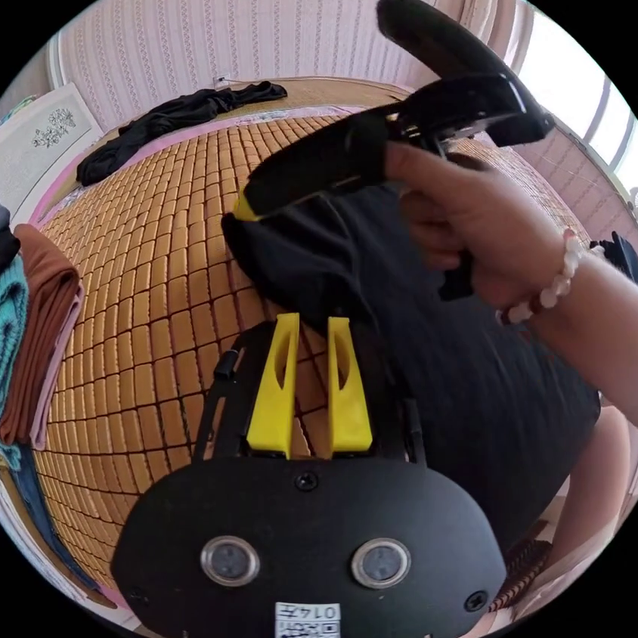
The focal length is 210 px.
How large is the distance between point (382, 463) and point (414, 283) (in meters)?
0.225

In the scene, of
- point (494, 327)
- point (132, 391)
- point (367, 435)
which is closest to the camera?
point (367, 435)

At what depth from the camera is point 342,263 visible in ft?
0.768

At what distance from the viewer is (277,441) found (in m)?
0.061

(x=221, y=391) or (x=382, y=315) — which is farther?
(x=382, y=315)

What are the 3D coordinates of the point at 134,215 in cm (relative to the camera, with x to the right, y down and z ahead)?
(-32.6, -18.1, 26.0)

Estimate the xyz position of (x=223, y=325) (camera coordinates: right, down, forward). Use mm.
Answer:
(-95, 7, 198)

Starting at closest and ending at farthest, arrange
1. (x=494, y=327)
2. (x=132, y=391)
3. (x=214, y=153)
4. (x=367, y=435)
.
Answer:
(x=367, y=435) < (x=132, y=391) < (x=494, y=327) < (x=214, y=153)

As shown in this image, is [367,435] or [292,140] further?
[292,140]

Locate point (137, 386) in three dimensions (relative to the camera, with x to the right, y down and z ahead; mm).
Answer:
(-188, 72, 166)

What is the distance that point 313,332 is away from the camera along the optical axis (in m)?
0.202

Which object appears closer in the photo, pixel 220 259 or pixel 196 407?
pixel 196 407

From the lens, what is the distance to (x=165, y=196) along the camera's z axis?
0.924 ft

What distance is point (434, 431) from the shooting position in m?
0.170

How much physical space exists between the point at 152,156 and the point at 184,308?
543mm

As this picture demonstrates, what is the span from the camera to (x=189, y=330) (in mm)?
193

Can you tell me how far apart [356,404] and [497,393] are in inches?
9.11

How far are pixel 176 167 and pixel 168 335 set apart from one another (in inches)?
15.32

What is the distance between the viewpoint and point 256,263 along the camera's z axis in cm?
22.2

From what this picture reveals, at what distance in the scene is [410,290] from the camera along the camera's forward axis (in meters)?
0.231

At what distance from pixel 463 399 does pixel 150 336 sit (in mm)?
339

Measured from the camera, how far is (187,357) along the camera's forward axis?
0.602 ft

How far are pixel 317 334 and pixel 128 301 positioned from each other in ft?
0.778
